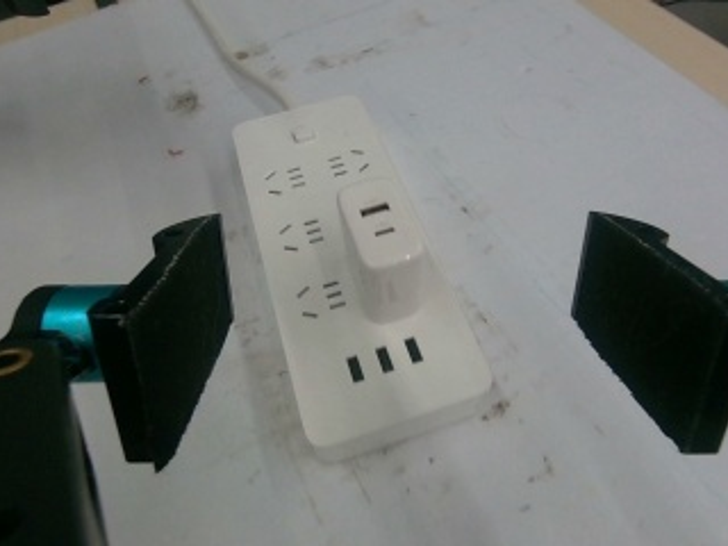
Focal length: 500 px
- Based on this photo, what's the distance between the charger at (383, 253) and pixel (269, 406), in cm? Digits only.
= 10.4
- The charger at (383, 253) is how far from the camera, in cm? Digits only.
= 19.9
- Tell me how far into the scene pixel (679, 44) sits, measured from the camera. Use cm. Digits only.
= 39.1
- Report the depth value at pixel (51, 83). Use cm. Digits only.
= 41.1
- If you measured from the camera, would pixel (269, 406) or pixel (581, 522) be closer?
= pixel (581, 522)
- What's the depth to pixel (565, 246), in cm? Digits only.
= 28.7
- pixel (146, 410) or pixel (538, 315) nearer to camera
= pixel (146, 410)
